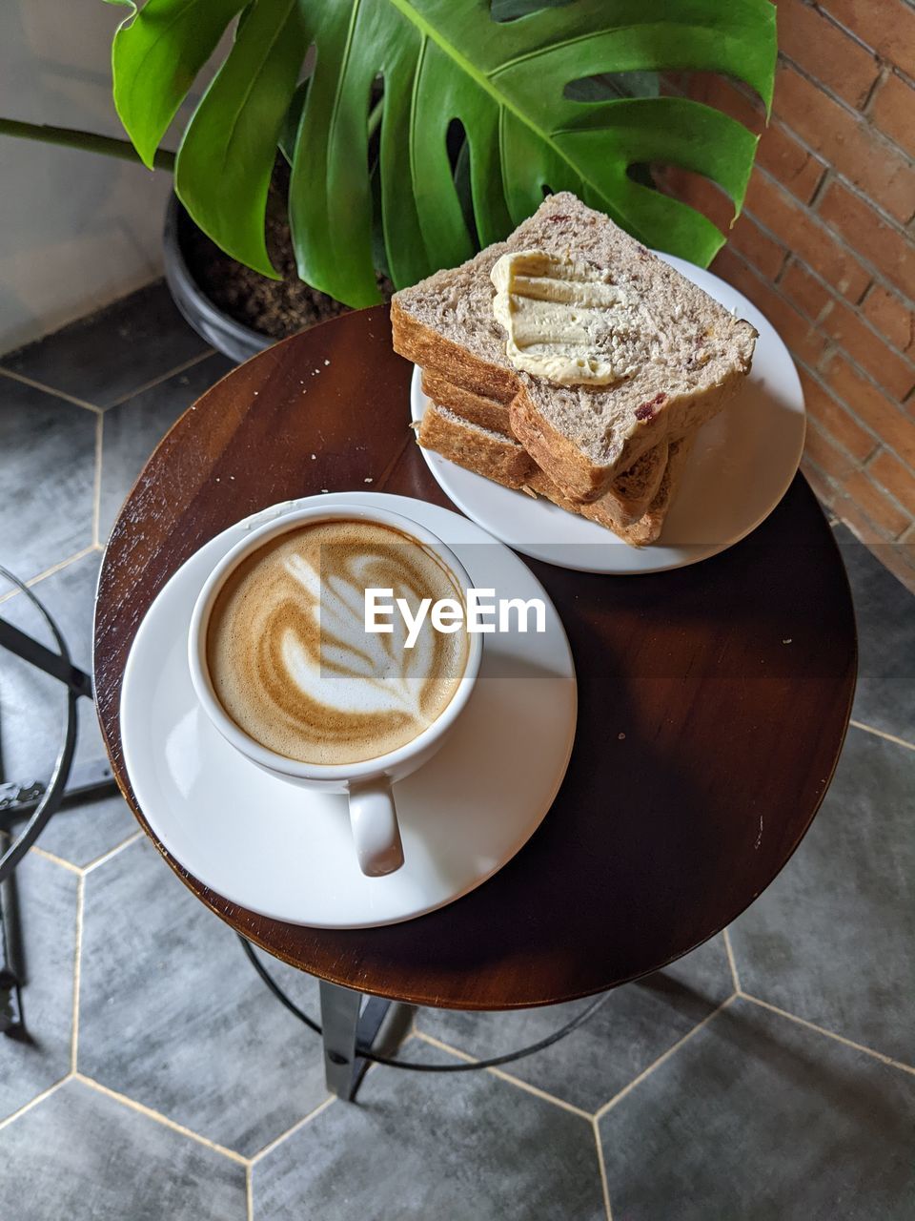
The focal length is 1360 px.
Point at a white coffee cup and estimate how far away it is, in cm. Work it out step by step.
Location: (338, 776)
Edges: (283, 515), (393, 871)
Size in pixels = √((393 − 283)² + (871 − 515)²) = 373 px
Real size ≈ 11.5 cm
Distance from the camera = focal length × real size / size in pixels = 1360 × 11.5 / 373 = 41.9 cm
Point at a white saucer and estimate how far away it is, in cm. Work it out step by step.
Location: (308, 825)
Edges: (135, 793), (571, 727)
Size in pixels = √((571 − 135)² + (793 − 727)²) = 441 px
Real size ≈ 14.8 cm
Distance from the camera = focal length × real size / size in pixels = 1360 × 14.8 / 441 = 45.6 cm
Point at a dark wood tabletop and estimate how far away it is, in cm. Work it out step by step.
Location: (644, 672)
Edges: (162, 441), (779, 868)
Size in pixels = √((779 − 162)² + (868 − 441)²) = 750 px
Real size ≈ 27.7 cm
Distance from the camera = focal length × real size / size in pixels = 1360 × 27.7 / 750 = 50.2 cm
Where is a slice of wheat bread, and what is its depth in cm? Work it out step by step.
Location: (580, 415)
Edges: (395, 301), (739, 386)
Size in pixels = √((739 − 395)² + (386 − 301)²) = 354 px
Real size ≈ 13.3 cm
Distance from the camera = focal length × real size / size in pixels = 1360 × 13.3 / 354 = 51.1 cm
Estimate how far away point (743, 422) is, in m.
0.53
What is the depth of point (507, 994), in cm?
45.8
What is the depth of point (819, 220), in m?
0.73
